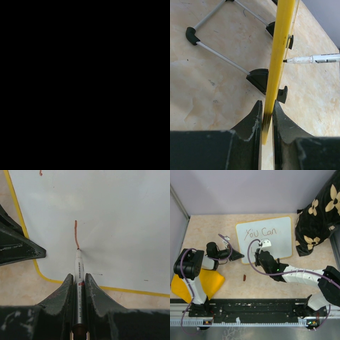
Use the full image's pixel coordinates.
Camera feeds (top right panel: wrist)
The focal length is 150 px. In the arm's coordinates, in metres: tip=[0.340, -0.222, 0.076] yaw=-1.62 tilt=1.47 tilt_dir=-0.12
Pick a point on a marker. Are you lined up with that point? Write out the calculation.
Marker: at (318, 59)
Going straight down, the gripper lands at: (234, 123)
Error right in the image ~ 0.044 m
Error up in the image ~ 0.055 m
Image right, in the arm's axes = (cos(yaw), sin(yaw)) = (cos(-1.62), sin(-1.62)) = (-0.049, -0.999)
Image up, in the arm's axes = (-sin(yaw), cos(yaw)) = (0.999, -0.049)
Move = error right * image right + error up * image up = 0.044 * (-0.049, -0.999) + 0.055 * (0.999, -0.049) = (0.053, -0.047) m
New position = tip + move = (0.340, -0.222) + (0.053, -0.047) = (0.393, -0.269) m
Length of the move = sqrt(0.053**2 + (-0.047)**2) = 0.071 m
Lined up (within 0.02 m)? 0.071 >= 0.02, so no
